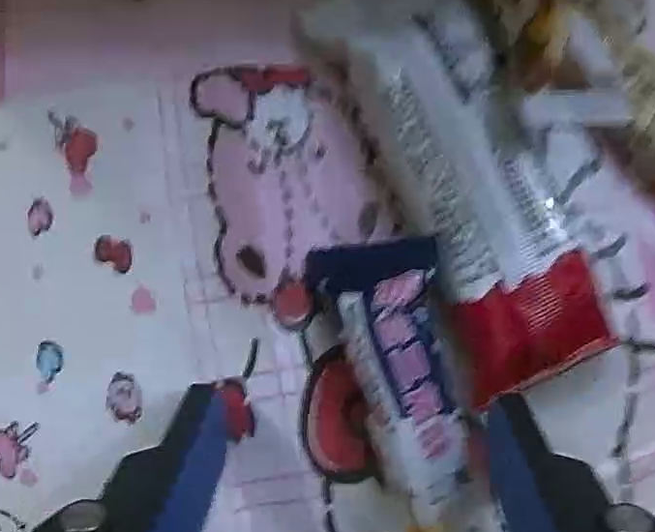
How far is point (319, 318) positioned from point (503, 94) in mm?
67

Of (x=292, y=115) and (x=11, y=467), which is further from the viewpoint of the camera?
(x=292, y=115)

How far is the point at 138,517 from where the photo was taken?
7.7cm

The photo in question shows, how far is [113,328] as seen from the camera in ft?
0.395

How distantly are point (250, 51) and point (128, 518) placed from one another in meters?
0.106

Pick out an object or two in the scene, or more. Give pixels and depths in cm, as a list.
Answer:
- red-ended white packet (486, 212): 12.6 cm
- blue-and-white snack bar (404, 396): 11.6 cm

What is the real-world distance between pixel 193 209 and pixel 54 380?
4.8 centimetres

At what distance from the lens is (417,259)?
12.4cm

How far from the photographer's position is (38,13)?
0.411ft

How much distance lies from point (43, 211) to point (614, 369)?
144 millimetres

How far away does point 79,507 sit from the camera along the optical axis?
7.8 cm

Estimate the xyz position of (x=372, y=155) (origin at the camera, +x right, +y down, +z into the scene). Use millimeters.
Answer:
(11, -26, 139)

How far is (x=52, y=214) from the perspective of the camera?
121mm

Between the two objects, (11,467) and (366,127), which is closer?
(11,467)

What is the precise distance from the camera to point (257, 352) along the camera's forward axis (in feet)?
0.412

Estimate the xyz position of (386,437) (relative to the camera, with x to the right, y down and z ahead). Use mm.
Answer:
(12, 34, 115)

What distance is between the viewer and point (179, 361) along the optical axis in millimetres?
122
